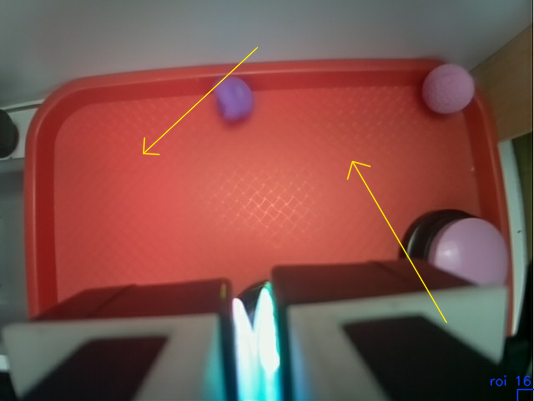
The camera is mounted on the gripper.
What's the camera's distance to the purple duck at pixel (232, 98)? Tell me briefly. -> It's roughly 0.219 meters from the lens.
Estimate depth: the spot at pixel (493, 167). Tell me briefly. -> Its depth is about 0.230 meters.
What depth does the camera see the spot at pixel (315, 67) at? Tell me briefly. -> Roughly 0.232 meters from the viewpoint.
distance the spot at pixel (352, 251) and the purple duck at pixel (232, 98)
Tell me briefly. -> Looks like 0.160 meters.
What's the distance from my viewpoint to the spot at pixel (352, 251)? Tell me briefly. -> 0.230 meters from the camera.
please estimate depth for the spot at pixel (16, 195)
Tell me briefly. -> I'd estimate 0.233 meters.
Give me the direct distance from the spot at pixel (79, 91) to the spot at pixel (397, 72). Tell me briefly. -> I'd say 0.277 meters.
